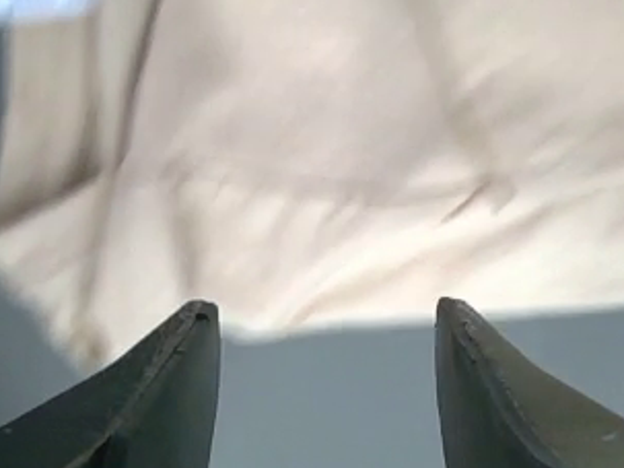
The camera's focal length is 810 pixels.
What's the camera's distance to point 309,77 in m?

0.223

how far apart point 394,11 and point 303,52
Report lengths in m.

0.027

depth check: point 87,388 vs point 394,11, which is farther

point 394,11

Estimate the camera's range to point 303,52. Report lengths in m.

0.219

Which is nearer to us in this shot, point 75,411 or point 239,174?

point 75,411

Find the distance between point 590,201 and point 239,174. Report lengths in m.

0.111

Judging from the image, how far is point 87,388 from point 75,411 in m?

0.008

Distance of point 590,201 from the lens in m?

0.253

